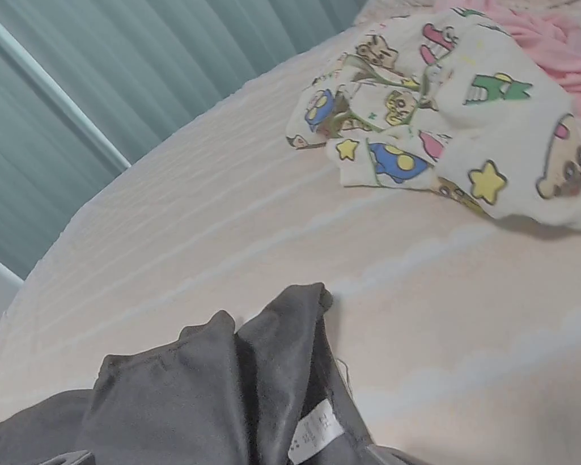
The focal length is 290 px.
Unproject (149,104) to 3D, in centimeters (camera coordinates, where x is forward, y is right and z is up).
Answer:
(140.0, -68.4, 70.0)

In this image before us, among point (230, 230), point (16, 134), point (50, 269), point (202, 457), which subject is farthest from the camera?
point (16, 134)

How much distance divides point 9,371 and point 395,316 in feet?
2.241

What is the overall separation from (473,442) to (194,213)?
0.384 meters

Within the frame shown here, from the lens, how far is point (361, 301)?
0.175 metres

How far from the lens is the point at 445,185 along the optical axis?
0.669 ft

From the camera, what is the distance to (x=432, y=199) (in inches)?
8.40

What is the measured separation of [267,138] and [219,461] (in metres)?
0.448

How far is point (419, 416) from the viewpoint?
0.114m

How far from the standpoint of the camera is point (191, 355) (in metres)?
0.175

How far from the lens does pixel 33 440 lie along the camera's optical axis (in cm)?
18.3

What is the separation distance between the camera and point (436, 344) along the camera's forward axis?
0.137m

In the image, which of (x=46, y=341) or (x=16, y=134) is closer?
(x=46, y=341)

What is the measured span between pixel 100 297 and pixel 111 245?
0.597ft

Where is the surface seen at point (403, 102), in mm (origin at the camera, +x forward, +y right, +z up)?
(287, 112, 128)

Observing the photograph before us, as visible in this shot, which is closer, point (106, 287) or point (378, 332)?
point (378, 332)

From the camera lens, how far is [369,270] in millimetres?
190

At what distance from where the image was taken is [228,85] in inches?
56.04

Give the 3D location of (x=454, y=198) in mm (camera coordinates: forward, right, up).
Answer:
(202, 114, 27)

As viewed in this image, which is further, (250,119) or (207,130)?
(207,130)

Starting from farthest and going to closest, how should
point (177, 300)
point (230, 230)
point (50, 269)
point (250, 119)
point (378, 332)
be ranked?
point (50, 269) > point (250, 119) > point (230, 230) > point (177, 300) > point (378, 332)

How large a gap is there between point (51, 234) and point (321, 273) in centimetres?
229.1

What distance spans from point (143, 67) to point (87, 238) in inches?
41.24
